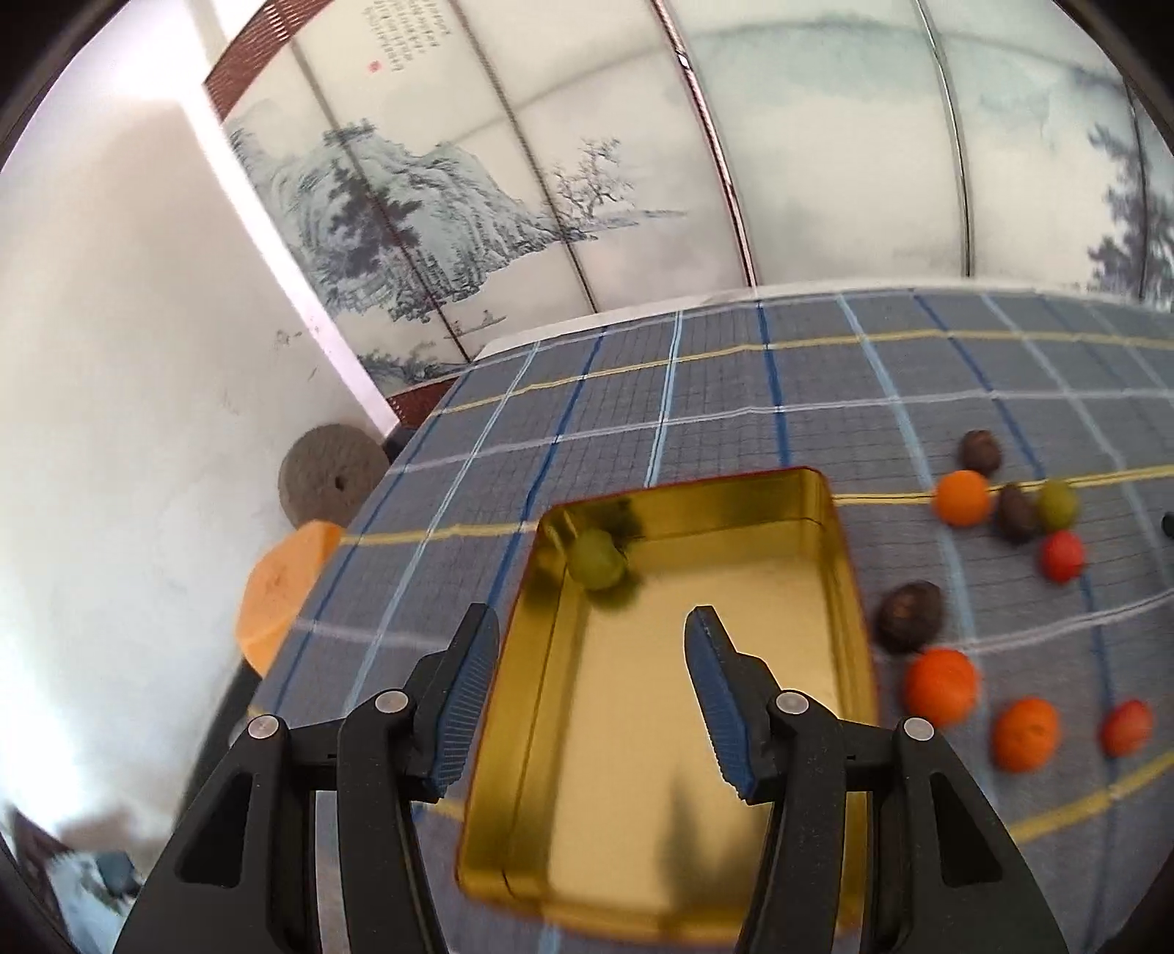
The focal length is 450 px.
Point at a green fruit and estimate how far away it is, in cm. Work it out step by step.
Pixel: (596, 564)
Edge pixels: (577, 536), (611, 586)
Size in pixels = sqrt((611 - 577)**2 + (586 - 536)**2) = 60 px
Actual size ~ 3.8 cm
Depth = focal length * actual size / size in pixels = 450 * 3.8 / 60 = 28.5 cm
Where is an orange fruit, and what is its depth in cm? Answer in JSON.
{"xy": [943, 680], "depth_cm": 14.3}
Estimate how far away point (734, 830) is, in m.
0.16
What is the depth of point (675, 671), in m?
0.24
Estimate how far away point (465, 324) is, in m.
1.33
